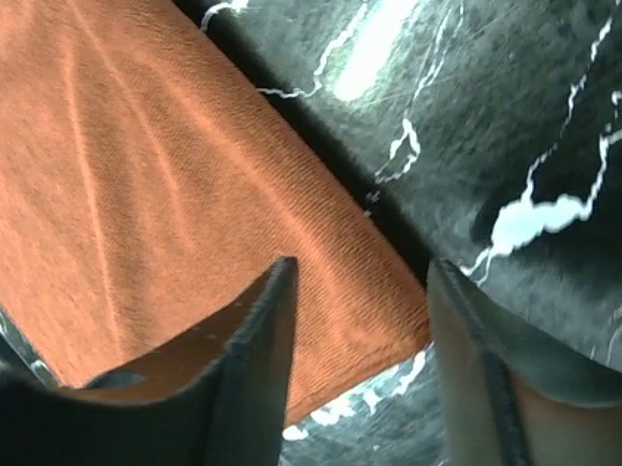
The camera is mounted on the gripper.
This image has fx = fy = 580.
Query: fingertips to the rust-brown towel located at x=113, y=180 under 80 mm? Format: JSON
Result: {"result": false}
